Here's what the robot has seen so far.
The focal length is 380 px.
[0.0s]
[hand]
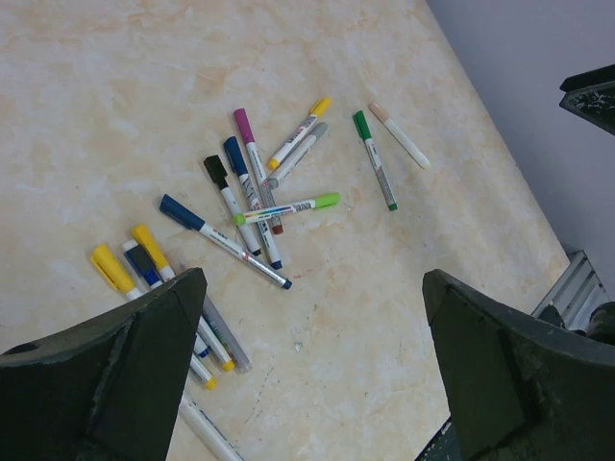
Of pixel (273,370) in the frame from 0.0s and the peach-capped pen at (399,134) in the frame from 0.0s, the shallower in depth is pixel (273,370) in the frame from 0.0s.
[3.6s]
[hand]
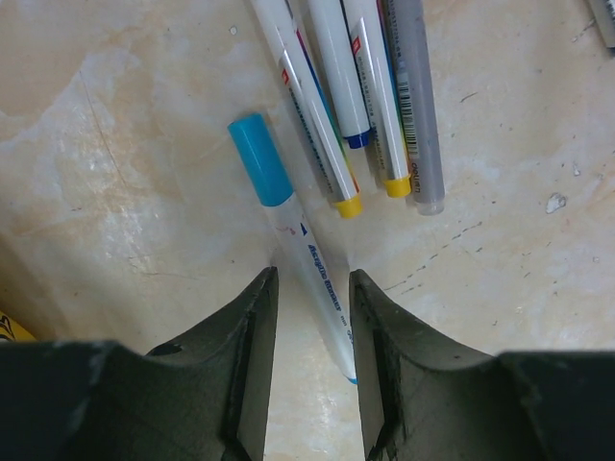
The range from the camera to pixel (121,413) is 0.037 meters.
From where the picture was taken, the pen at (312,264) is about 0.143 meters away.
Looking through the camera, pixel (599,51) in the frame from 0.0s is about 0.613 meters away.
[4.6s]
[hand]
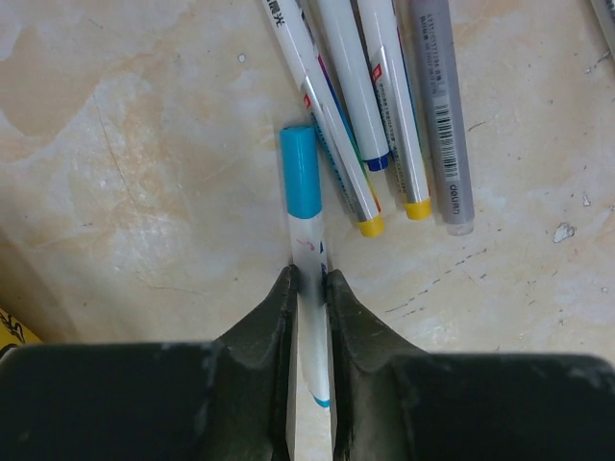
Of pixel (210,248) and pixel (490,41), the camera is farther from pixel (210,248).
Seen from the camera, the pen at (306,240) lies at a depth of 0.139 meters.
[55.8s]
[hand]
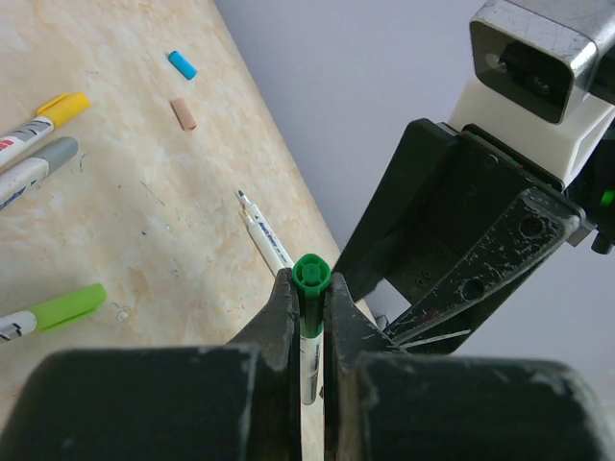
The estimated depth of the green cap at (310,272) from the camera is 0.124 meters.
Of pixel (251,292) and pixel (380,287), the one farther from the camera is pixel (380,287).
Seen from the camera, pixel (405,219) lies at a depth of 0.176 meters.
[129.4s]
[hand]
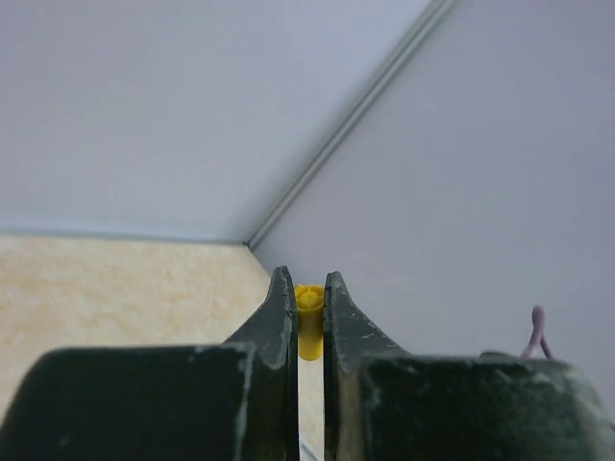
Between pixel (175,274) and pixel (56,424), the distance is 0.679 meters.
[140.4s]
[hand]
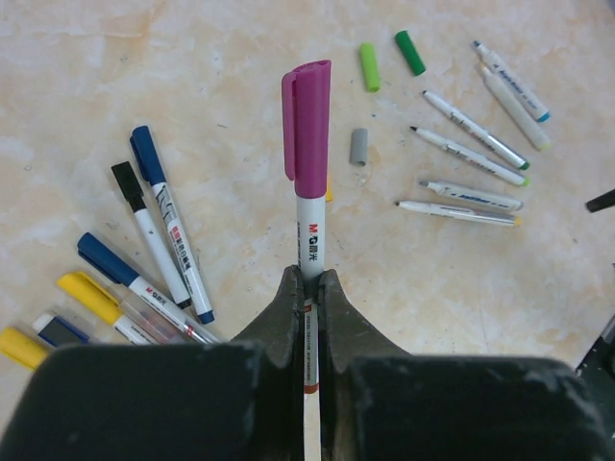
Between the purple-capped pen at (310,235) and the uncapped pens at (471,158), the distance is 0.272 meters.
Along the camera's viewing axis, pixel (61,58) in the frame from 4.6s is 0.117 meters out.
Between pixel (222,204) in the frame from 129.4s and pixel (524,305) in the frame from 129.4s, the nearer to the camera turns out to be pixel (524,305) in the frame from 129.4s.
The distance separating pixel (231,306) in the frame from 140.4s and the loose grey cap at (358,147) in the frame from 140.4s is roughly 0.161 meters.
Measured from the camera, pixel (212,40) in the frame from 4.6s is 0.117 meters away.
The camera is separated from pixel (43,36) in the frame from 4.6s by 0.114 meters.
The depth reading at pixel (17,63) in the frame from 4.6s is 0.117 meters.
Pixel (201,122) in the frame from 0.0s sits 0.376 meters from the camera.
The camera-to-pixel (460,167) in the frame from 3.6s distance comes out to 0.144 meters.
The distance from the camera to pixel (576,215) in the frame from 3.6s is 0.158 meters.
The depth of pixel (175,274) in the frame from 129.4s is 0.668 meters.
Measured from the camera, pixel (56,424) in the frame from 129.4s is 0.030 meters away.
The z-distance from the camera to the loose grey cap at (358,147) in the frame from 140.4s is 0.309 meters.
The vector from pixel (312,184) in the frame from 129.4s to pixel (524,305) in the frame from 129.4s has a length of 0.512 meters.
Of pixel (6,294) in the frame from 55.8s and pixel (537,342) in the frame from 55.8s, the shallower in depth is pixel (6,294) in the frame from 55.8s.
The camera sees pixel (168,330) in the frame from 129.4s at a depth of 0.556 meters.
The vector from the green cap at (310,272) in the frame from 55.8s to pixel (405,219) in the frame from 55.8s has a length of 0.071 meters.
